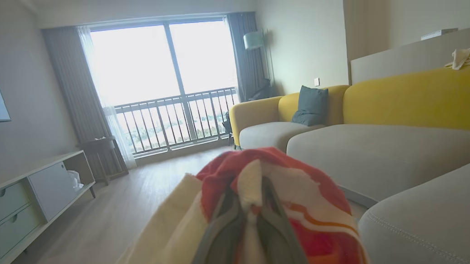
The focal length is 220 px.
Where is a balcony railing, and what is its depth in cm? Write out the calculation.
Pixel: (171, 122)
Edges: (175, 96), (183, 145)
Apparent span = sqrt((183 - 175)^2 + (145 - 96)^2) = 50 px
Physical span ≈ 75.6 cm
Distance from the camera = focal length * physical span / apparent span = 220 * 75.6 / 50 = 332.6 cm
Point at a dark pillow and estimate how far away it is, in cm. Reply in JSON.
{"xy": [310, 115], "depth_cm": 200.3}
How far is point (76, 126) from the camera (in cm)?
273.7
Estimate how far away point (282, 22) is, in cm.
275.2
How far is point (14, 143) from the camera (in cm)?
168.7
